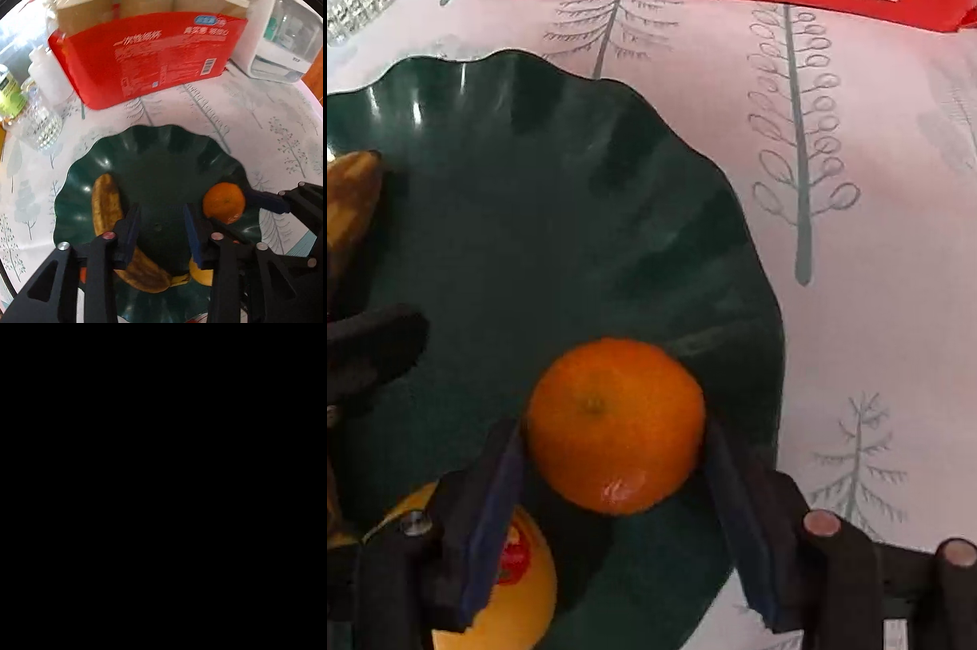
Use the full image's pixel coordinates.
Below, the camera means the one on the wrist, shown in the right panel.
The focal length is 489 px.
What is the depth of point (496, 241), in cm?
16.3
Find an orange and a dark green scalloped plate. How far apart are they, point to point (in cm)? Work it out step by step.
Orange: at (614, 425), depth: about 10.8 cm
Dark green scalloped plate: at (533, 201), depth: about 16.5 cm
Offset in the image plane: about 6.9 cm
Depth offset = 16.5 - 10.8 = 5.7 cm
Total distance = sqrt(offset in the image plane^2 + depth offset^2) = sqrt(6.9^2 + 5.7^2) = 8.9 cm
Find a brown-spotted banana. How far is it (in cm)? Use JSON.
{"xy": [338, 193], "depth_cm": 15.0}
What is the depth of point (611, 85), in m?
0.156
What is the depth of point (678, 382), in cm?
11.5
